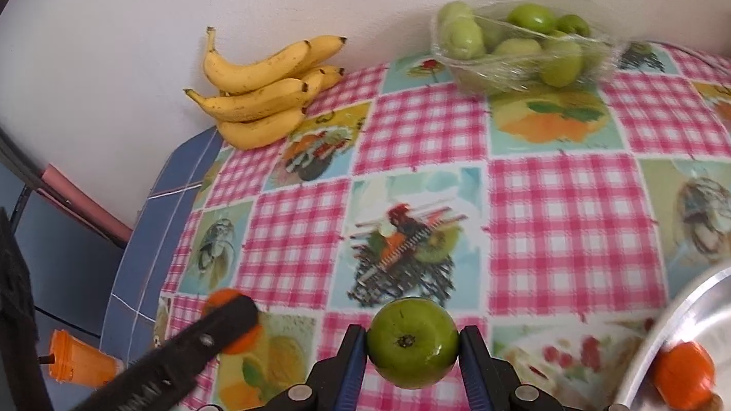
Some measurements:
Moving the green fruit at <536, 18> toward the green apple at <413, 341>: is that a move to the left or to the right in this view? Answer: left
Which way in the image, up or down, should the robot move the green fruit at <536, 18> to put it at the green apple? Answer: down
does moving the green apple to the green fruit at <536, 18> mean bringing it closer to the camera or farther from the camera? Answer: farther
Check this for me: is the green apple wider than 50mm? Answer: No
